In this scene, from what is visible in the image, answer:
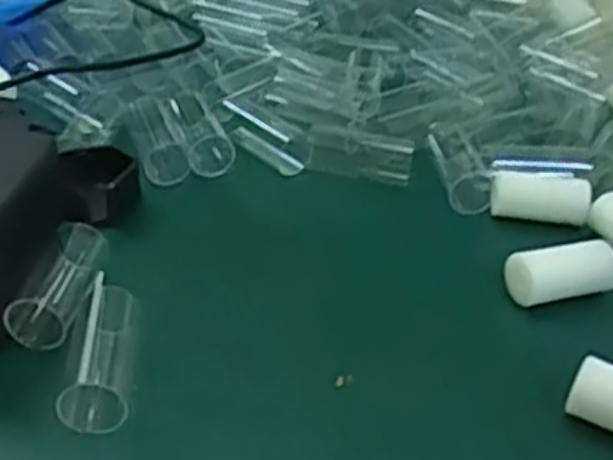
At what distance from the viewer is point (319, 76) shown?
18.74 inches

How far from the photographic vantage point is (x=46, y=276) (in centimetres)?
31.5

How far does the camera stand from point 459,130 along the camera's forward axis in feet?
1.452

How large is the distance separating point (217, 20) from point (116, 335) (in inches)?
10.92

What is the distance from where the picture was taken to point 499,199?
399 millimetres

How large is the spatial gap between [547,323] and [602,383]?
6.1 cm

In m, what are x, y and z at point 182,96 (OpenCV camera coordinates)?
(-0.062, -0.067, 0.448)

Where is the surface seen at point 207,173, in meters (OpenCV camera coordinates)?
(-0.045, -0.026, 0.410)

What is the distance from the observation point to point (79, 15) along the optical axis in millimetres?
533

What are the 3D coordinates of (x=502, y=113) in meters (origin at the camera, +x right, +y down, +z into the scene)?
(0.100, -0.059, 0.461)

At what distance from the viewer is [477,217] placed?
402 mm

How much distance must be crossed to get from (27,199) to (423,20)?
0.332 meters

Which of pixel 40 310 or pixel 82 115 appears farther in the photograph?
pixel 82 115

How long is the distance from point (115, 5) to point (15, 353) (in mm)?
298

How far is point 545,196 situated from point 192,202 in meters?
0.156

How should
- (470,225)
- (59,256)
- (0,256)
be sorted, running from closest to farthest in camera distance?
1. (0,256)
2. (59,256)
3. (470,225)

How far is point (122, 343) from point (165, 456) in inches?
1.90

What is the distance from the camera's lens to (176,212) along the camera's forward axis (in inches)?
15.53

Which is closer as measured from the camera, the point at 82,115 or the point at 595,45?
the point at 82,115

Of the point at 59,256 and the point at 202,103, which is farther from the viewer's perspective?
the point at 202,103

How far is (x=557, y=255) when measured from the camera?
13.74 inches

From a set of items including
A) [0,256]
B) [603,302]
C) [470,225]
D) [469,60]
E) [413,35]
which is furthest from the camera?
[413,35]

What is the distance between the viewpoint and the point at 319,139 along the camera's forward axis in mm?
427
